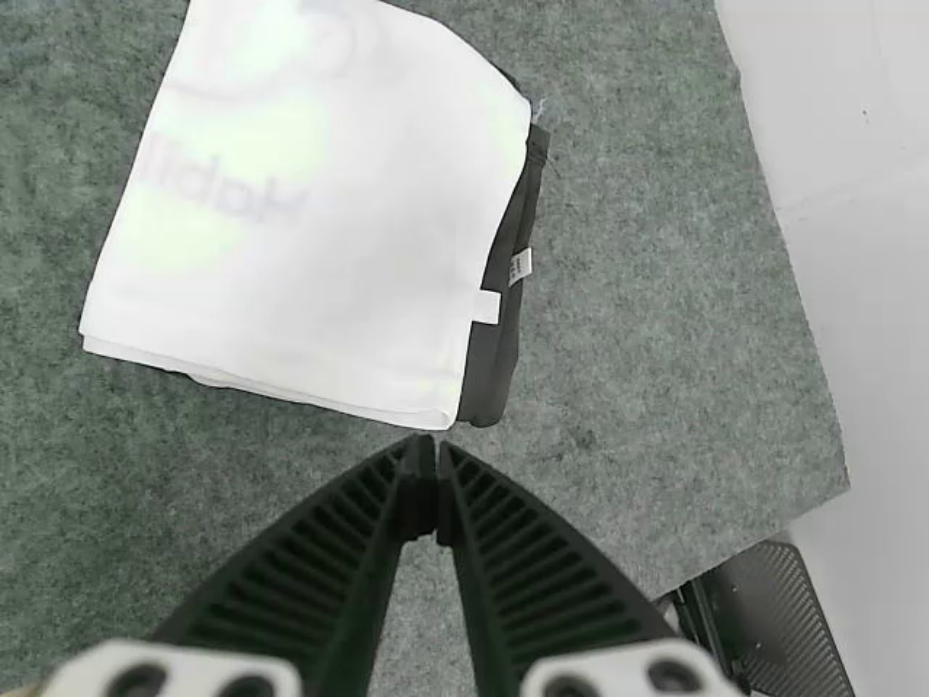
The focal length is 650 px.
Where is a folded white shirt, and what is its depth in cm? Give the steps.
Position in the image: (305, 204)
Opposite edges: (136, 158), (528, 244)
Apparent size = sqrt((528 - 136)**2 + (244 - 158)**2) = 401 px
True size ~ 16.1 cm
Distance = focal length * true size / apparent size = 650 * 16.1 / 401 = 26.1 cm
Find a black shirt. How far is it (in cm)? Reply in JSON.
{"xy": [501, 334], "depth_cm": 28.6}
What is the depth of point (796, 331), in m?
0.448
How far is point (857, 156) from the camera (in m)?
0.397
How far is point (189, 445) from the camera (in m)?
0.291
